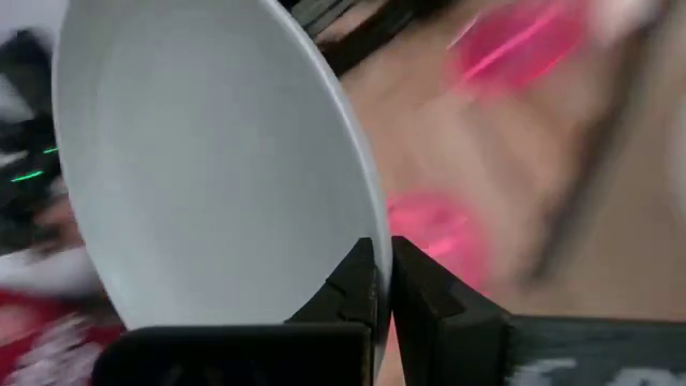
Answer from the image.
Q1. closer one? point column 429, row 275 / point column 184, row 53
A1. Point column 429, row 275.

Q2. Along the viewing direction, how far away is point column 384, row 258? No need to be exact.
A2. 9 cm.

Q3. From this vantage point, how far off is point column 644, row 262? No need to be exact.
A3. 26 cm.

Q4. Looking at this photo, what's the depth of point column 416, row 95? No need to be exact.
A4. 50 cm.

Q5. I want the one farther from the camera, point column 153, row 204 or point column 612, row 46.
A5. Point column 612, row 46.

